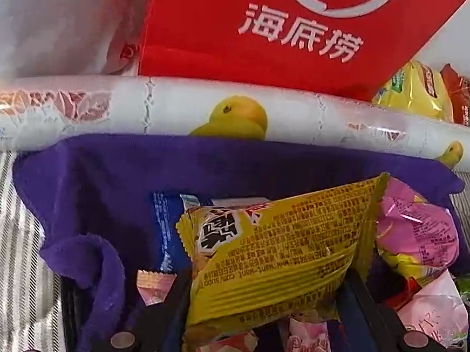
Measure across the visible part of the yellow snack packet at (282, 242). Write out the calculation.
Real span ~ 3.6 cm
Edges: (275, 201), (295, 313)
Span in pixels = sqrt((295 - 275)**2 + (313 - 201)**2) = 114 px
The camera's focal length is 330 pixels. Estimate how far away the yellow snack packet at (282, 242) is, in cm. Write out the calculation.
Distance = focal length * real span / span in pixels = 330 * 3.6 / 114 = 10.4 cm
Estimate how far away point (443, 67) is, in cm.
44.1
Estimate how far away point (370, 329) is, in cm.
8.0
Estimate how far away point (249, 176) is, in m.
0.23
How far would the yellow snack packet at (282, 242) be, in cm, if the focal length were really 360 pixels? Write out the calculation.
Distance = focal length * real span / span in pixels = 360 * 3.6 / 114 = 11.4 cm
